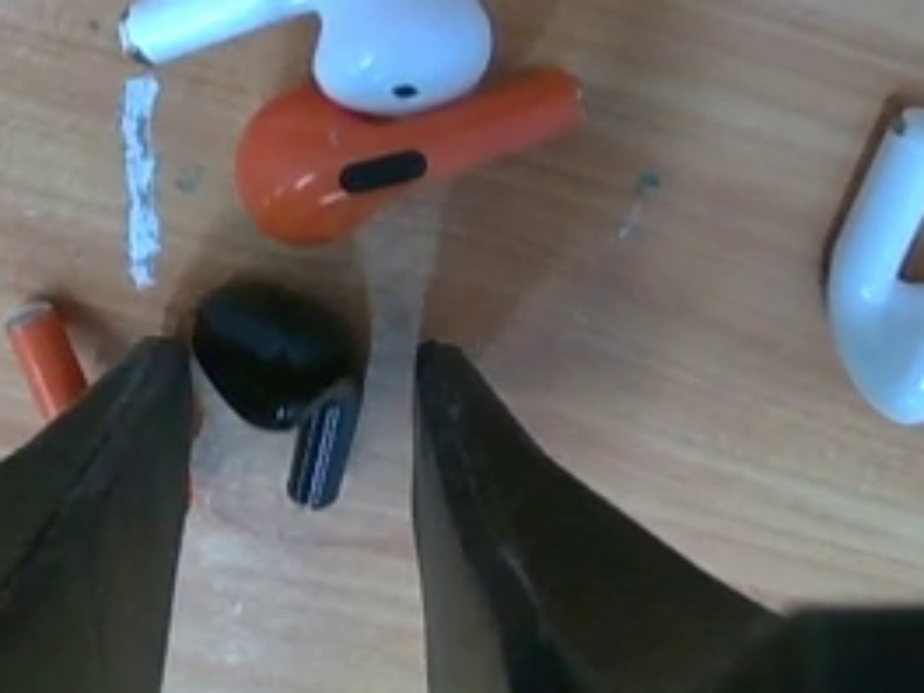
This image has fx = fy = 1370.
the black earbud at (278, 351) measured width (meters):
0.014
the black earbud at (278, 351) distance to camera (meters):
0.141
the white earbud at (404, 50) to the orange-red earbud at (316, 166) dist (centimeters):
1.4
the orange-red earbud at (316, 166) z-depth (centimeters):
12.3
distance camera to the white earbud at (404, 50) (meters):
0.118
